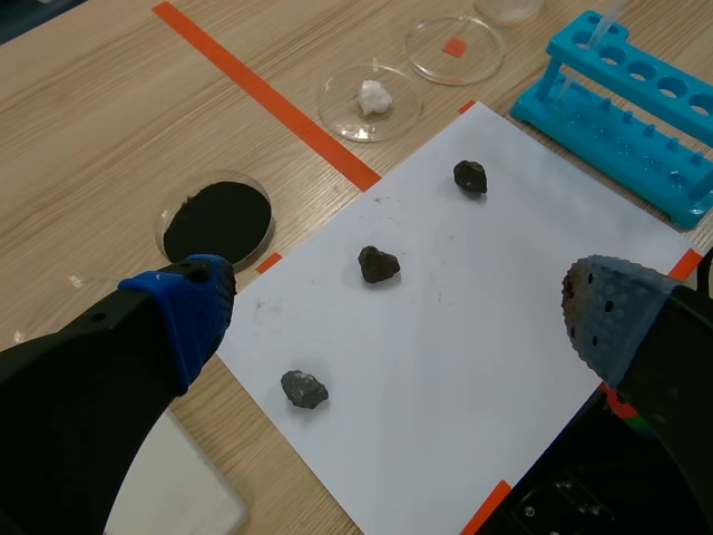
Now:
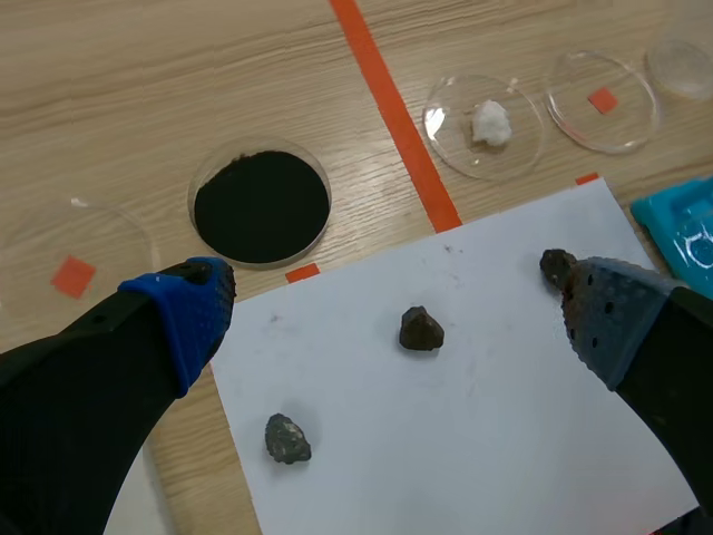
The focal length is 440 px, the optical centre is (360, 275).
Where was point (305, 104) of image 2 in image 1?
[223, 142]
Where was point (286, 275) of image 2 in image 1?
[257, 269]
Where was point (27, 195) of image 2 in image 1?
[28, 294]
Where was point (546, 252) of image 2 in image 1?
[455, 169]
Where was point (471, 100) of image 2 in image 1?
[352, 88]
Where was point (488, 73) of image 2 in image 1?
[357, 64]
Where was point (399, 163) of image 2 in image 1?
[314, 154]
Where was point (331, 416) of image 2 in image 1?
[333, 359]
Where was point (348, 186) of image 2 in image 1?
[280, 186]
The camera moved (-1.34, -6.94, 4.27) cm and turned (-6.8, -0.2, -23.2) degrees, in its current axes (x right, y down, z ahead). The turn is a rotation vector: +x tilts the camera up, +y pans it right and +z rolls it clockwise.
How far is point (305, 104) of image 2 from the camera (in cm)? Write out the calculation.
Match in image 1: (223, 142)
Lens distortion: small
Without the rotation = (223, 142) rotated by (6.8, 0.2, 23.2) degrees = (295, 38)
Disparity in y = 38 - 104 = -66 px
Pixels from centre = 38 - 275 = -237 px
Depth = (focal length · move down - pixels from centre · move ahead) / disparity = (440 · (-6.94) - (-237) · 4.27) / (-66) = (-3053.6 - (-1011.99)) / (-66) = -2041.61 / (-66) = 30.9 cm
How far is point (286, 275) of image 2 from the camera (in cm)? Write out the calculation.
Match in image 1: (257, 269)
Lens distortion: small
Without the rotation = (257, 269) rotated by (6.8, 0.2, 23.2) degrees = (279, 177)
Disparity in y = 177 - 275 = -98 px
Pixels from centre = 177 - 275 = -98 px
Depth = (focal length · move down - pixels from centre · move ahead) / disparity = (440 · (-6.94) - (-98) · 4.27) / (-98) = (-3053.6 - (-418.46)) / (-98) = -2635.14 / (-98) = 26.9 cm
